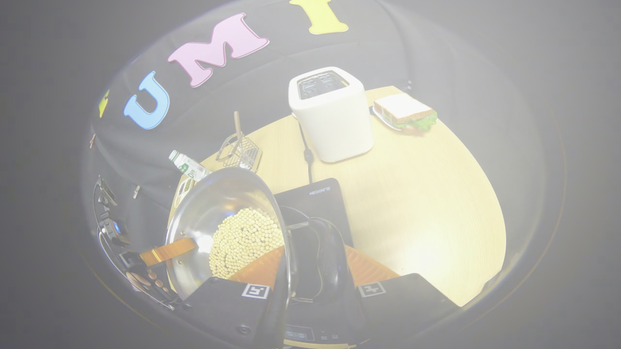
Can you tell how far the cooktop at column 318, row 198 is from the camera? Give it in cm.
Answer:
About 23.7 centimeters
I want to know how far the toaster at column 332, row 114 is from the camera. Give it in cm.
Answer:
About 21.5 centimeters
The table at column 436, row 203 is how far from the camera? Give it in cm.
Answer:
About 19.2 centimeters
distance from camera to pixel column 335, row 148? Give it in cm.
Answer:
About 28.1 centimeters
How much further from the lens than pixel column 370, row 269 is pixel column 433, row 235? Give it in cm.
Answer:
About 8.5 centimeters
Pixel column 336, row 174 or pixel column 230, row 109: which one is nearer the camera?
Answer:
Pixel column 336, row 174
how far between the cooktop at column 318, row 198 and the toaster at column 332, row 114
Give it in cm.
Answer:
About 14.8 centimeters
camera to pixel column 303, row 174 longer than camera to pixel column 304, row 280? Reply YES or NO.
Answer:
YES
